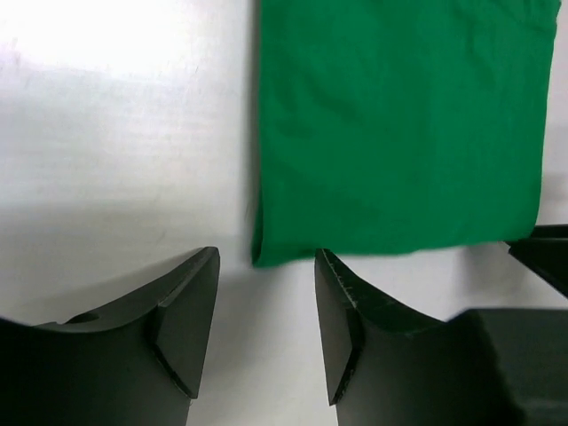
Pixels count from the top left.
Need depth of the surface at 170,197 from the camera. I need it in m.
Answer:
It's roughly 0.136 m from the lens.
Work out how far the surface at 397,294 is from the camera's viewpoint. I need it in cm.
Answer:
Depth: 22.2 cm.
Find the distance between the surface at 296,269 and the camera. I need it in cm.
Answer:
17.6 cm.
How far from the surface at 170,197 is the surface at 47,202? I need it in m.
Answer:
About 0.041 m, straight-line.
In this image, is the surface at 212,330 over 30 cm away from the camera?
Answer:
No
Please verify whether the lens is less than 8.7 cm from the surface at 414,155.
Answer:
No
